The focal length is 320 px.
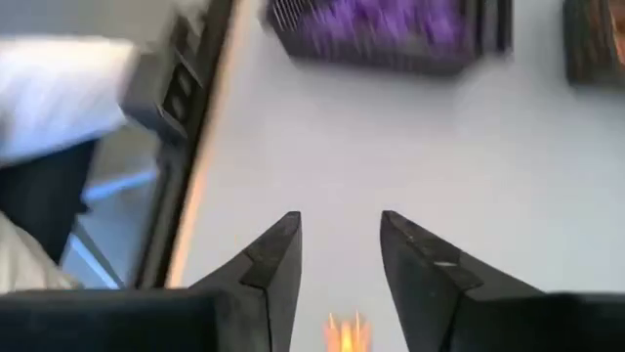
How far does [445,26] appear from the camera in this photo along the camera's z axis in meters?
0.24

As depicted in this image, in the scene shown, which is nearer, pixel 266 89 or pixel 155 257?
pixel 155 257

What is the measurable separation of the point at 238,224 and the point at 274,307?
6.62 inches

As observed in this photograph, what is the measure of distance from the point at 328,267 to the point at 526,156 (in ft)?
0.53

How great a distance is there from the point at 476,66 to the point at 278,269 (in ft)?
0.73

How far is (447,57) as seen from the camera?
220 millimetres

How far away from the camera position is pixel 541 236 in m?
0.21

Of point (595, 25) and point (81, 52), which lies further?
point (81, 52)

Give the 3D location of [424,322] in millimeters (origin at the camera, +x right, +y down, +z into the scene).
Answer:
(27, 35, 75)

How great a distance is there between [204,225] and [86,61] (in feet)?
1.70

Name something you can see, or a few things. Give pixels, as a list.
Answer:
- purple tray [392, 28]

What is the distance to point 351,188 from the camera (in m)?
0.23

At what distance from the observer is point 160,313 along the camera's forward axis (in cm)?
3.4

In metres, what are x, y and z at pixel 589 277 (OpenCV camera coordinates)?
(0.178, 0.064, 0.201)

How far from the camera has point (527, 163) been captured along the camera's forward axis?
0.22 meters

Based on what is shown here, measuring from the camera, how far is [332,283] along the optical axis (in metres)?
0.21

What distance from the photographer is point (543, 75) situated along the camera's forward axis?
242 millimetres

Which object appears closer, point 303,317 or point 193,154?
point 303,317
